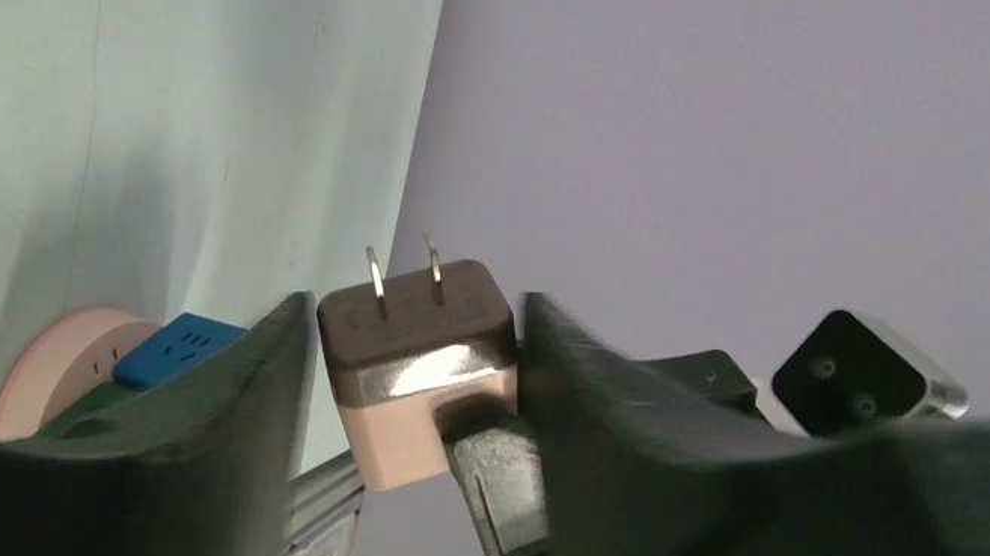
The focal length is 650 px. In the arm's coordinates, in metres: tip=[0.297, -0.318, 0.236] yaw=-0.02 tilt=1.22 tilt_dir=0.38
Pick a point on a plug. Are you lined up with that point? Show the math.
Plug: at (419, 326)
Where the gripper would land, going straight down: (415, 307)
Error right in the image ≈ -0.010 m
Error up in the image ≈ 0.004 m
Image right, in the arm's axes = (cos(yaw), sin(yaw)) = (cos(-0.02), sin(-0.02)) = (1.000, -0.020)
Image up, in the arm's axes = (-sin(yaw), cos(yaw)) = (0.020, 1.000)
Move = error right × image right + error up × image up = -0.010 × (1.000, -0.020) + 0.004 × (0.020, 1.000) = (-0.010, 0.004) m
Goal = tip + move = (0.297, -0.318) + (-0.010, 0.004) = (0.287, -0.314) m
Distance to move = √((-0.010)² + 0.004²) = 0.011 m
Lined up (within 0.02 m)? 0.011 < 0.02, so yes
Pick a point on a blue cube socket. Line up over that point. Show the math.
Blue cube socket: at (193, 338)
Where the gripper would land, going straight down: (415, 307)
Error right in the image ≈ 0.104 m, after correcting for the viewing angle (in raw pixels, the point is left of the landing spot)
Error up in the image ≈ -0.137 m
Image right, in the arm's axes = (cos(yaw), sin(yaw)) = (cos(-0.02), sin(-0.02)) = (1.000, -0.020)
Image up, in the arm's axes = (-sin(yaw), cos(yaw)) = (0.020, 1.000)
Move = error right × image right + error up × image up = 0.104 × (1.000, -0.020) + (-0.137) × (0.020, 1.000) = (0.101, -0.139) m
Goal = tip + move = (0.297, -0.318) + (0.101, -0.139) = (0.398, -0.457) m
Distance to move = √(0.101² + (-0.139)²) = 0.172 m
Lined up to begin with (within 0.02 m)? 0.172 ≥ 0.02, so no
